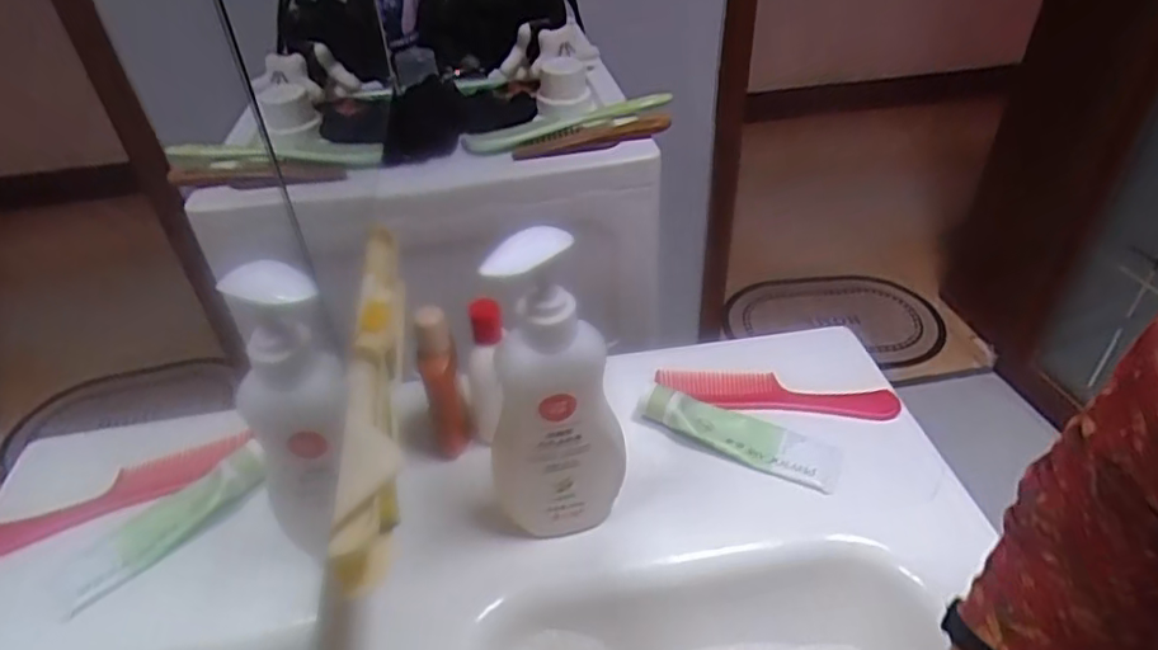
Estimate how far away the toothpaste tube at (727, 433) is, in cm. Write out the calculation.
Endpoints: (640, 403), (839, 473)
Actual size ≈ 17.4 cm
Size in the image = √((839 − 640)² + (473 − 403)²) = 211 px
Focal length ≈ 720 px
Distance = focal length × actual size / size in the image = 720 × 17.4 / 211 = 59.4 cm
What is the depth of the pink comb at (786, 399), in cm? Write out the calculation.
Endpoints: (656, 383), (902, 403)
Actual size ≈ 22.0 cm
Size in the image = √((902 − 656)² + (403 − 383)²) = 247 px
Distance = focal length × actual size / size in the image = 720 × 22.0 / 247 = 64.1 cm
